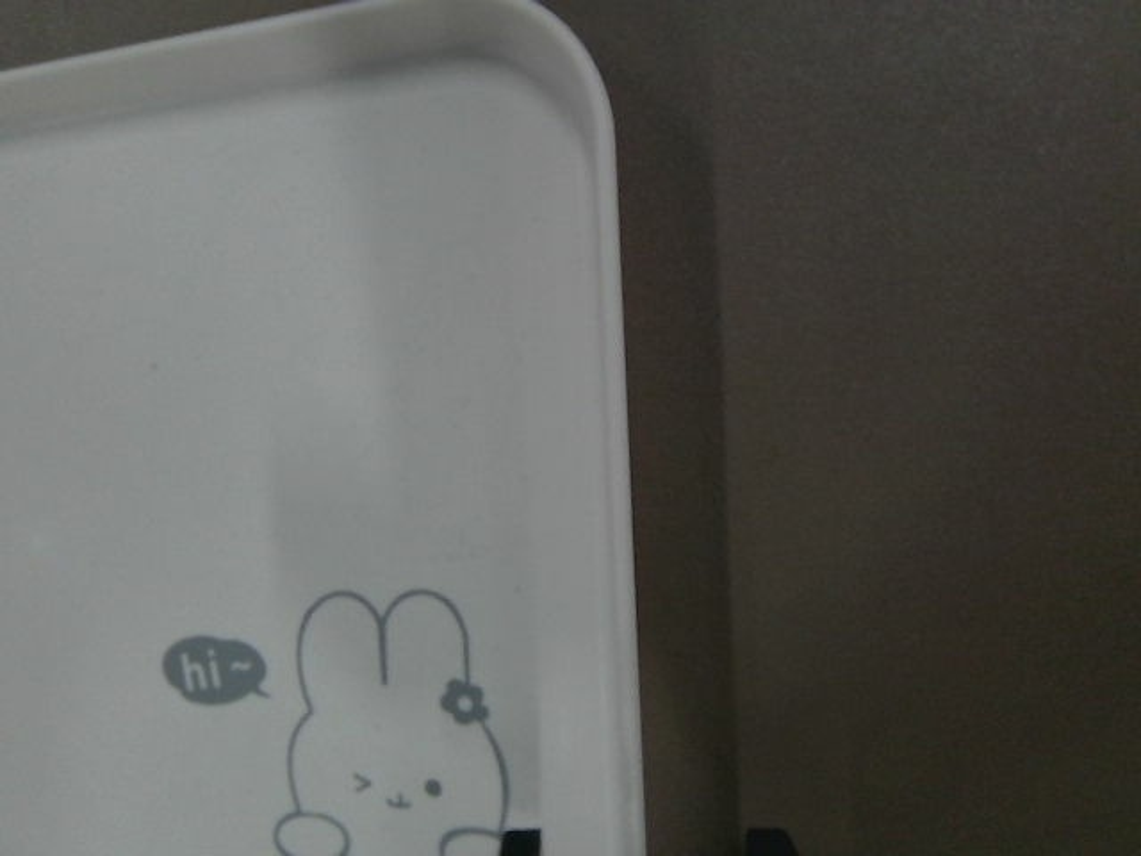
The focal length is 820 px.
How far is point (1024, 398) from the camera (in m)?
0.150
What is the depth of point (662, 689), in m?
0.167
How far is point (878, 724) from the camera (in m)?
0.158
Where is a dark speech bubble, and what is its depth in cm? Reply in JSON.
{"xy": [211, 669], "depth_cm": 19.1}
